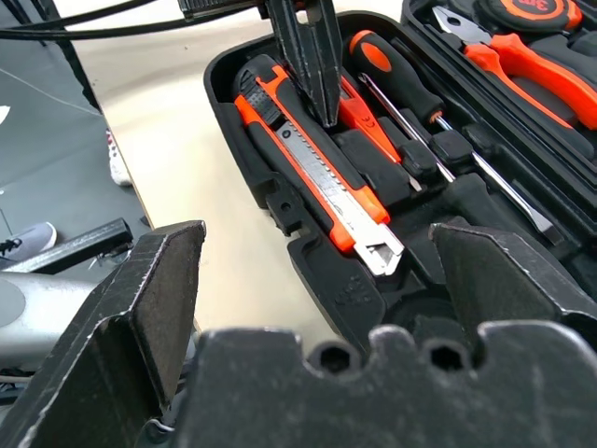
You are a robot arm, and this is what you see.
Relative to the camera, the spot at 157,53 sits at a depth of 27.4 cm.
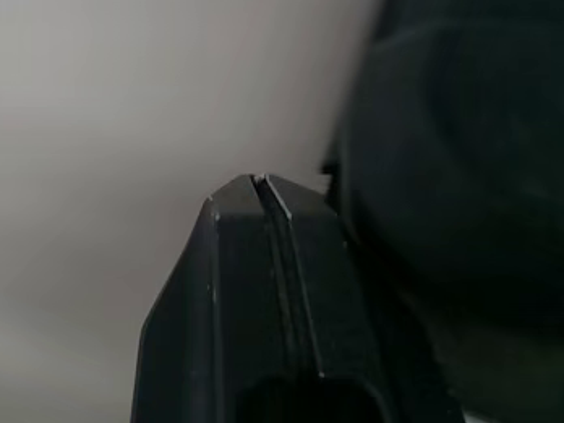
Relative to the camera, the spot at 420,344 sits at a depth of 6.8 cm.
